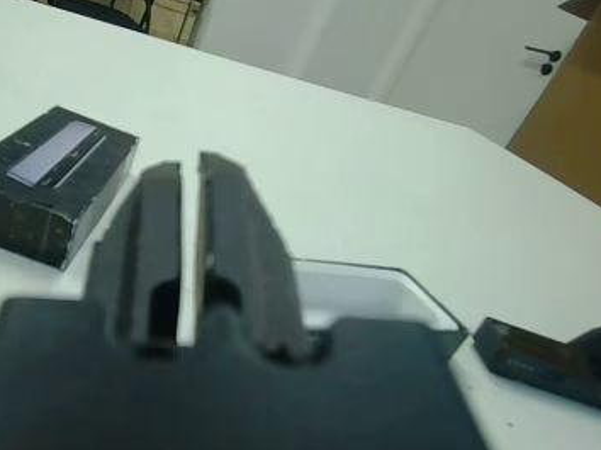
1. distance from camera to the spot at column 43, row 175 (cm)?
That's 15.3 cm.
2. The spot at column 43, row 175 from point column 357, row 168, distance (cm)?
I get 25.6 cm.
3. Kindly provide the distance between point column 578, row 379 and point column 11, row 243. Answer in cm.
About 22.1 cm apart.
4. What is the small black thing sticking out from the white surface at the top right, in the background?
A door handle.
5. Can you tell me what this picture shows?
A dark two-fingered gripper is held over a white table with a black box on the left, a white open container with a dark rim behind the gripper, and a black object on the right, with a white door in the background.
